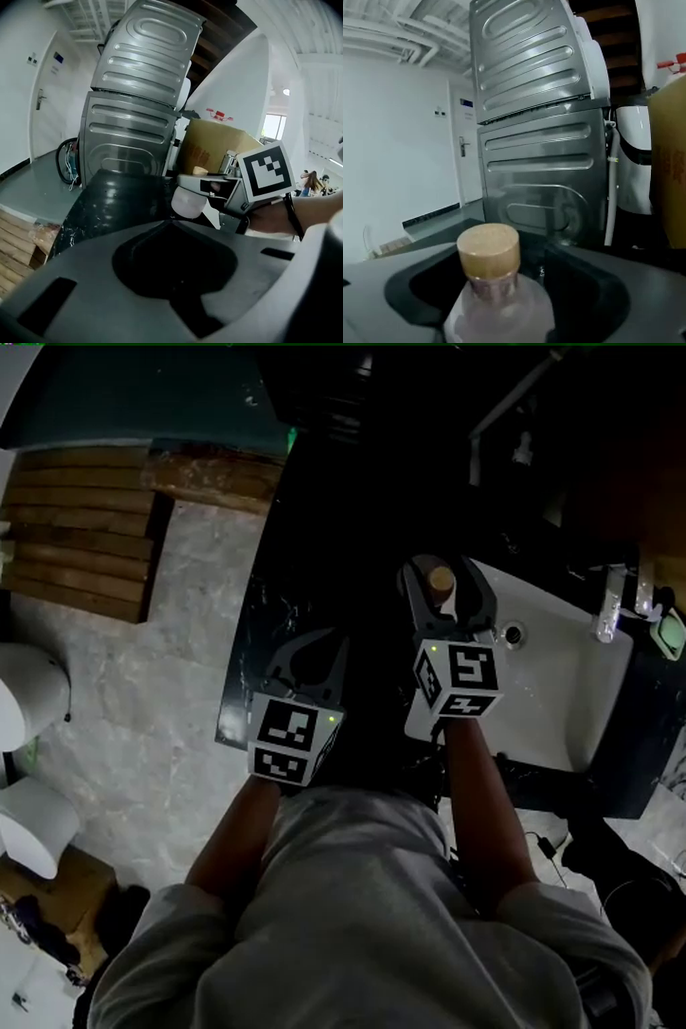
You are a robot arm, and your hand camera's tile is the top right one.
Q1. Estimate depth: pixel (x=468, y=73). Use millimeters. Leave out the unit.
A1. 2190

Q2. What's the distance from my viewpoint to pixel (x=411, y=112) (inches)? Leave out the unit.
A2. 59.9

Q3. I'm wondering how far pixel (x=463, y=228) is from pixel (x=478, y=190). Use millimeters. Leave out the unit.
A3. 2290

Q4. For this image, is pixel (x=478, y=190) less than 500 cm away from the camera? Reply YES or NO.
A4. YES

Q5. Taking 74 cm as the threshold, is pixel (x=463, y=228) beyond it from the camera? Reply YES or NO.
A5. NO

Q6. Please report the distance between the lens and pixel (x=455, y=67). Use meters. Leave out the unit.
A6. 2.028

